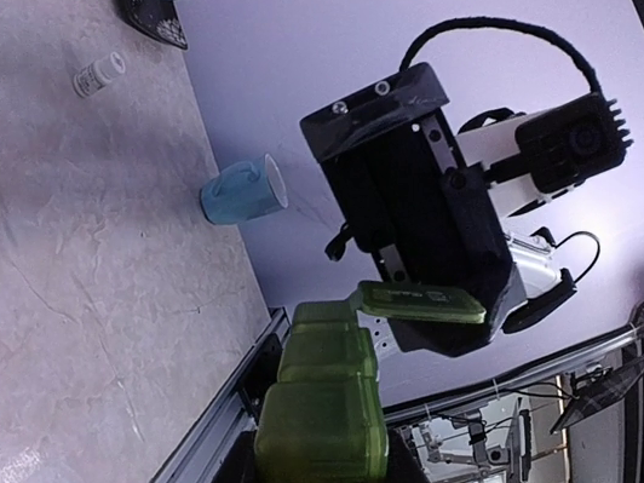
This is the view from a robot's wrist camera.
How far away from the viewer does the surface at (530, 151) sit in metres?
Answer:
0.180 metres
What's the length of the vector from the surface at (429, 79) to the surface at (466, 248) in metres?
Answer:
0.081 metres
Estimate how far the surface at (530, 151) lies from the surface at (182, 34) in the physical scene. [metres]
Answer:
0.648 metres
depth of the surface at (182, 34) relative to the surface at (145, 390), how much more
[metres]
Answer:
0.298 metres
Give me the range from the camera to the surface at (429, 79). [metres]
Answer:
0.176 metres
